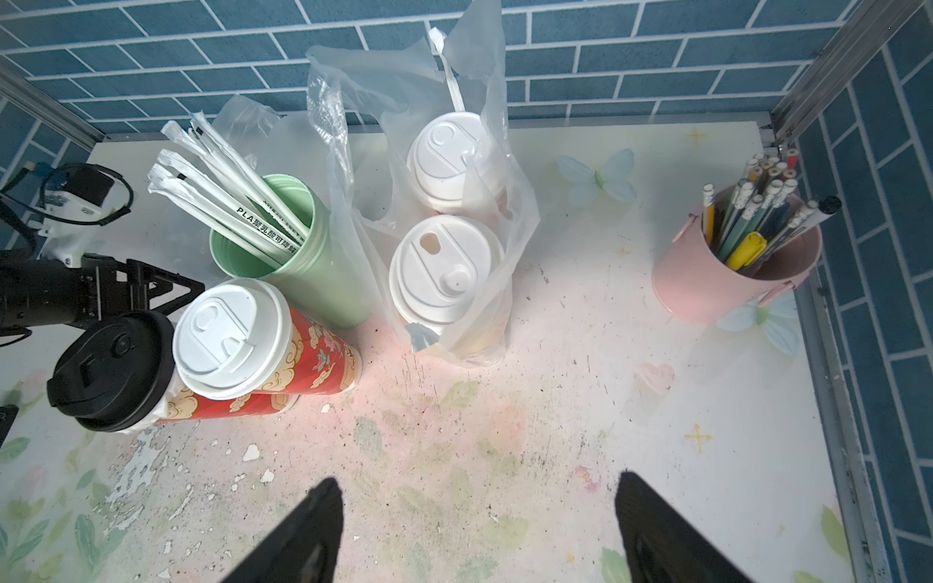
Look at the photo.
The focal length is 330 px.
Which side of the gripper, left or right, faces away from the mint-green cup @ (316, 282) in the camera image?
Right.
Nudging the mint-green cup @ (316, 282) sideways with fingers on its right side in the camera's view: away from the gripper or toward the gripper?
Away from the gripper.
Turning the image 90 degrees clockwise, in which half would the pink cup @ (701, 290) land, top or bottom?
Bottom.
